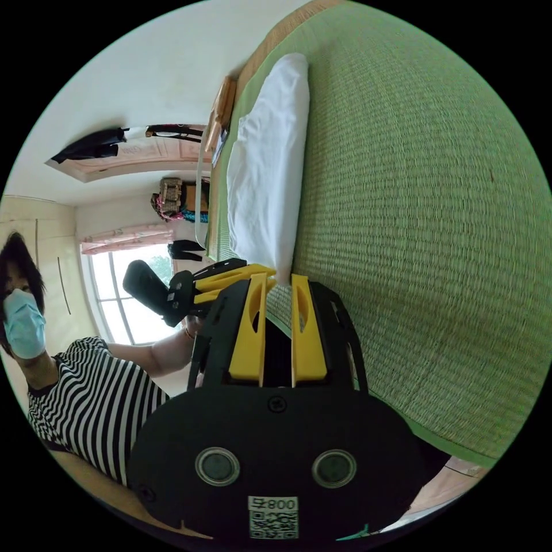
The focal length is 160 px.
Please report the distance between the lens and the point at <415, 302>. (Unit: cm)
Its depth is about 10.4 cm.

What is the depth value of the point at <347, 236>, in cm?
16.2 cm from the camera.

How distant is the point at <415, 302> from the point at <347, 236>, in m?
Estimated: 0.095 m.

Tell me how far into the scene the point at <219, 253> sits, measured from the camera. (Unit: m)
I'd estimate 0.781 m.

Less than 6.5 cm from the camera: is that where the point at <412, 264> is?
no

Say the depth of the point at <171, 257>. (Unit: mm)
Its depth is about 3002 mm.

